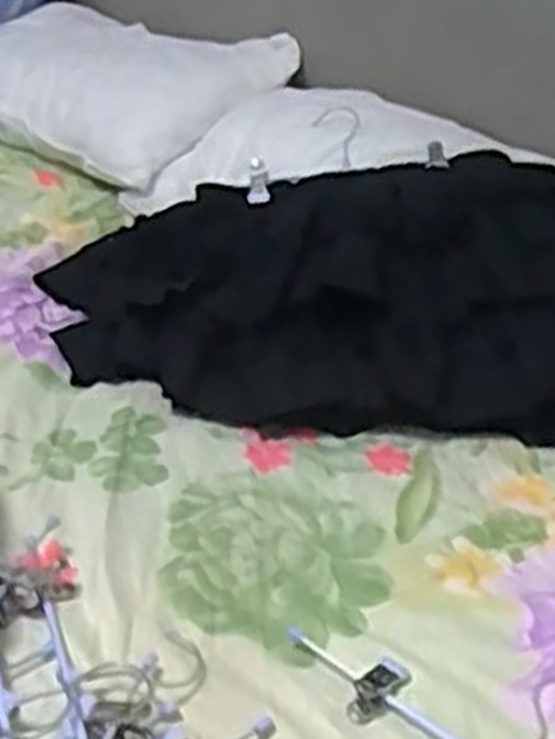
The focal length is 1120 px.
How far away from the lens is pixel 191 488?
0.880 metres

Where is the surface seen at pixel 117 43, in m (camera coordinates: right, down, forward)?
(-0.196, -0.403, 1.338)

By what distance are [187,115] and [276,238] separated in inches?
9.88

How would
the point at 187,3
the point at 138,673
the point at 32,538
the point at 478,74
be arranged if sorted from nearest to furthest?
the point at 138,673 → the point at 32,538 → the point at 478,74 → the point at 187,3

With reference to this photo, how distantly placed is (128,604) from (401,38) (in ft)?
2.374

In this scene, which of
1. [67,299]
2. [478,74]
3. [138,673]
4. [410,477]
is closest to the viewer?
[138,673]

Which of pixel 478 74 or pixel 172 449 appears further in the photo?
pixel 478 74

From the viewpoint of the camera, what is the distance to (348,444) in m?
0.935

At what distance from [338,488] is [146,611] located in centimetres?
19.3

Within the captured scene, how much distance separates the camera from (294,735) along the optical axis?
0.712m

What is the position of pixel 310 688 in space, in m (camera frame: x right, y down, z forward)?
(0.018, 0.196, 0.742)

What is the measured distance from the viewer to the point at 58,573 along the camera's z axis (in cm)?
77.9

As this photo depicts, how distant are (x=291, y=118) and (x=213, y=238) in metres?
0.195

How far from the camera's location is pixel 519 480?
36.31 inches

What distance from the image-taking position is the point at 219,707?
721 millimetres

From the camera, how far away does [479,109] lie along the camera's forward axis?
1.194 metres

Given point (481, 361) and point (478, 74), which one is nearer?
point (481, 361)

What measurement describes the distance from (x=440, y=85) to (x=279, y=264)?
1.134ft

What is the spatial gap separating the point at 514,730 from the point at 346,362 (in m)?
0.310

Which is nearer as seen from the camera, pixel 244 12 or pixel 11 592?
pixel 11 592

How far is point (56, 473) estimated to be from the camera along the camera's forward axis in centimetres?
87.1

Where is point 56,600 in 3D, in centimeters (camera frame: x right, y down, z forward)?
(-15.0, 15.4, 77.3)

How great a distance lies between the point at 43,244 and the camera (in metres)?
1.132
